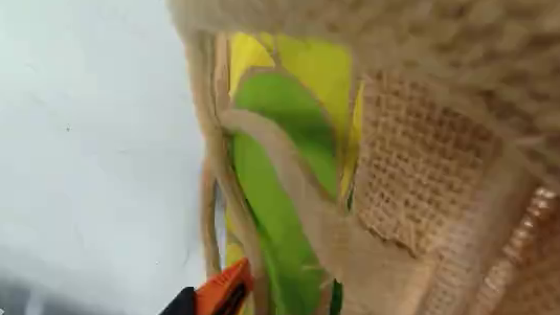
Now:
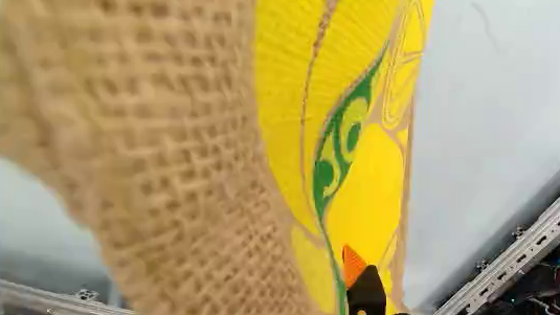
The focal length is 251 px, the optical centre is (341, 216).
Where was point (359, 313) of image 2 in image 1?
moved
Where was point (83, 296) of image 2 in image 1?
out of view
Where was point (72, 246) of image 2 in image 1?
out of view
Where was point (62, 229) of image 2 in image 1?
out of view
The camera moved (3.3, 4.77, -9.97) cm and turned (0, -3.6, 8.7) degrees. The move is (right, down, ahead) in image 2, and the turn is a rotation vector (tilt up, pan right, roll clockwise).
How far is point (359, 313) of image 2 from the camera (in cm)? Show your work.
Match in image 1: it moved, so can't triangulate
Depth by eye: about 13.1 cm
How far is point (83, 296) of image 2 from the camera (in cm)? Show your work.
Match in image 1: out of view, so can't triangulate
Depth by eye: about 39.2 cm
